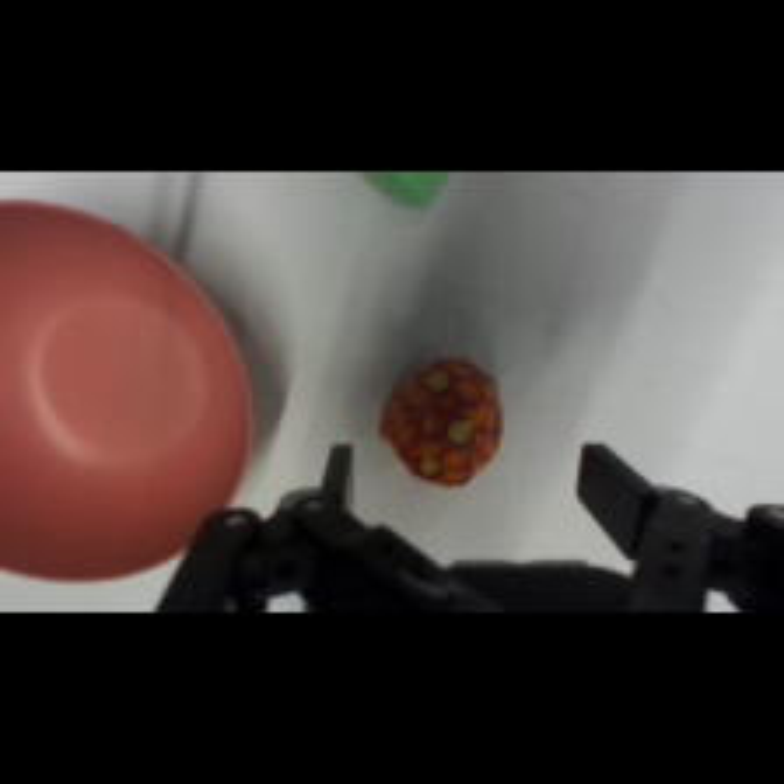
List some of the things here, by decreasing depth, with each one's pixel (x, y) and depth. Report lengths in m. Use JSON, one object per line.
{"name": "red bowl", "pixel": [127, 400], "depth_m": 0.242}
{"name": "orange patterned ball", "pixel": [446, 425], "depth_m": 0.204}

